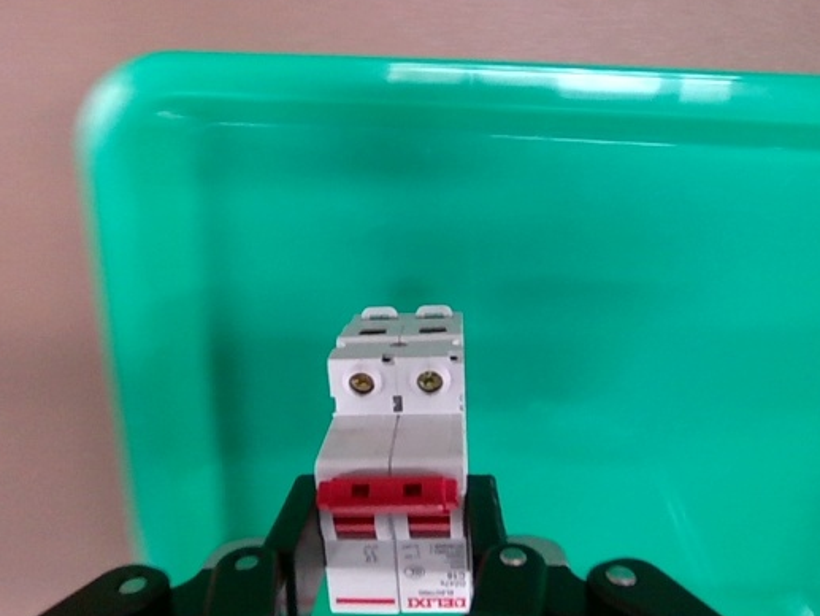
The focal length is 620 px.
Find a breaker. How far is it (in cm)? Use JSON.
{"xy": [390, 467], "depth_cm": 14.3}
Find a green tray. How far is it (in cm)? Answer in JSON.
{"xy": [687, 261], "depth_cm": 22.9}
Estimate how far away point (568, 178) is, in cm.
22.3
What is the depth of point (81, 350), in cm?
26.4
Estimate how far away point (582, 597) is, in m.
0.110
